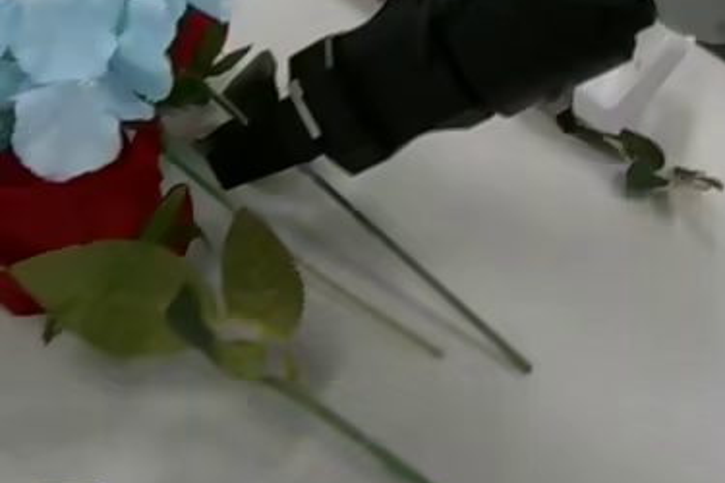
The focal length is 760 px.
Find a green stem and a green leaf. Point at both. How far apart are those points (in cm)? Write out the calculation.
Green stem: at (385, 456), depth: about 33.4 cm
Green leaf: at (260, 277), depth: about 30.9 cm
Gap in the image plane: about 9.8 cm
Depth gap = 33.4 - 30.9 = 2.5 cm
Distance = sqrt(gap in the image plane^2 + depth gap^2) = sqrt(9.8^2 + 2.5^2) = 10.1 cm
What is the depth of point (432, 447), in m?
0.352
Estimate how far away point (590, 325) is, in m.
0.472
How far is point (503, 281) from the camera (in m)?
0.466
